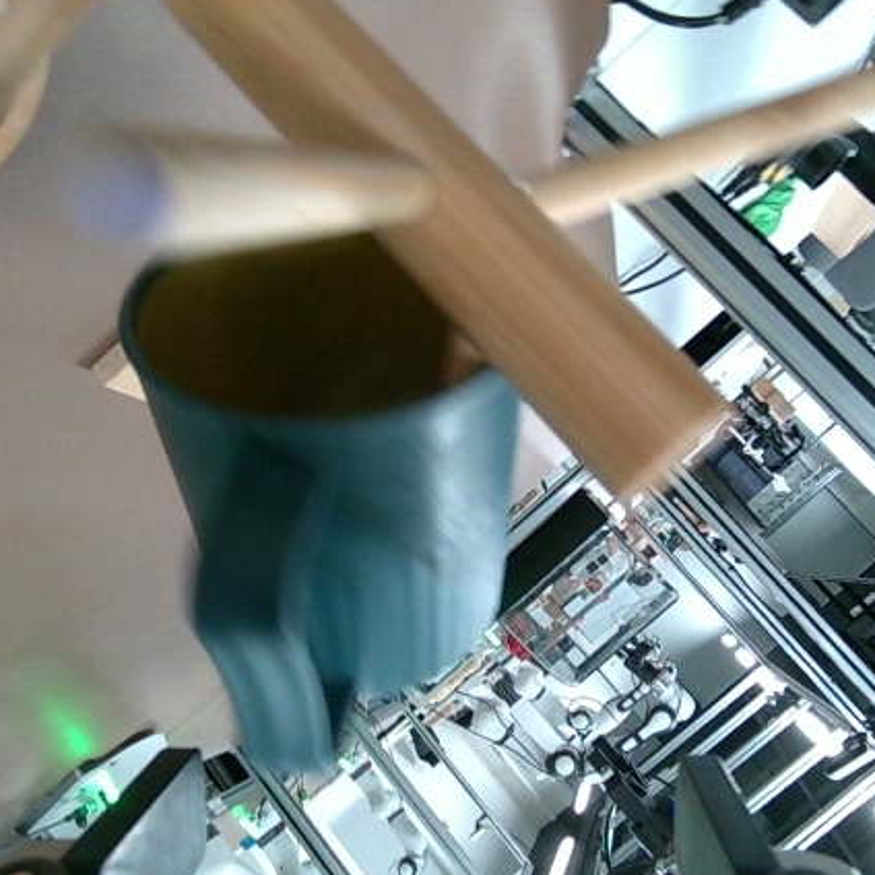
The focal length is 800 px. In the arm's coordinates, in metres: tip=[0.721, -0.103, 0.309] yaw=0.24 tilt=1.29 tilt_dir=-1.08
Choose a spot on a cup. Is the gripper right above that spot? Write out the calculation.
Cup: at (343, 508)
Where the gripper would land: (320, 648)
Gap right in the image ≈ 0.023 m
Gap up in the image ≈ 0.034 m
Image right, in the arm's axes = (cos(yaw), sin(yaw)) = (cos(0.24), sin(0.24)) = (0.971, 0.238)
Image up, in the arm's axes = (-sin(yaw), cos(yaw)) = (-0.238, 0.971)
Move = gap right * image right + gap up * image up = 0.023 * (0.971, 0.238) + 0.034 * (-0.238, 0.971) = (0.014, 0.038) m
Goal = tip + move = (0.721, -0.103) + (0.014, 0.038) = (0.735, -0.065) m
Length of the move = sqrt(0.014^2 + 0.038^2) = 0.040 m
Lined up (within 0.02 m)? 0.040 >= 0.02, so no
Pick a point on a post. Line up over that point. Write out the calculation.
Post: at (444, 217)
Where the gripper would land: (320, 648)
Gap right in the image ≈ 0.065 m
Gap up in the image ≈ 0.062 m
Image right, in the arm's axes = (cos(yaw), sin(yaw)) = (cos(0.24), sin(0.24)) = (0.971, 0.238)
Image up, in the arm's axes = (-sin(yaw), cos(yaw)) = (-0.238, 0.971)
Move = gap right * image right + gap up * image up = 0.065 * (0.971, 0.238) + 0.062 * (-0.238, 0.971) = (0.048, 0.076) m
Goal = tip + move = (0.721, -0.103) + (0.048, 0.076) = (0.769, -0.027) m
Length of the move = sqrt(0.048^2 + 0.076^2) = 0.090 m
Lined up to begin with (within 0.02 m)? 0.090 >= 0.02, so no
